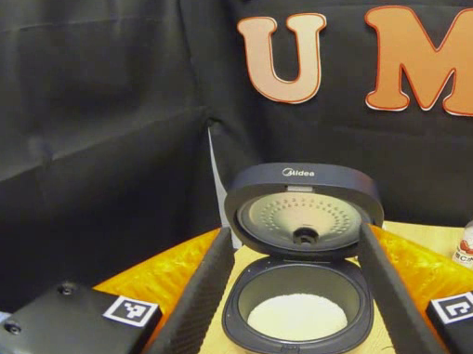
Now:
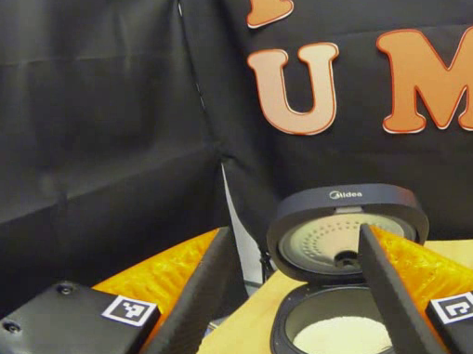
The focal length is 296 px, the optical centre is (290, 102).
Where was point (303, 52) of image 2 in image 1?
[291, 21]
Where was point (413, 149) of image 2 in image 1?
[394, 127]
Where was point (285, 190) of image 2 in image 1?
[261, 158]
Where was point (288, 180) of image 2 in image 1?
[271, 147]
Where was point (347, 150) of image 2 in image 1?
[328, 122]
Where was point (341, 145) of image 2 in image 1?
[323, 116]
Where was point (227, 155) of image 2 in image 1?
[213, 118]
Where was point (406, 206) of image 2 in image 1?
[359, 191]
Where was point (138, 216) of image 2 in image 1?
[121, 178]
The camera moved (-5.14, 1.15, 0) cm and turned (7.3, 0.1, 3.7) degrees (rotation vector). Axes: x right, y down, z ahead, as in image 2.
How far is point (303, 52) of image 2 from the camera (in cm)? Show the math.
In image 1: (291, 21)
Lens distortion: too large to triangulate
Estimated depth ≈ 92.0 cm
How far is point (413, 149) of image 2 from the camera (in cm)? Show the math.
In image 1: (394, 127)
Lens distortion: too large to triangulate
Estimated depth ≈ 76.9 cm
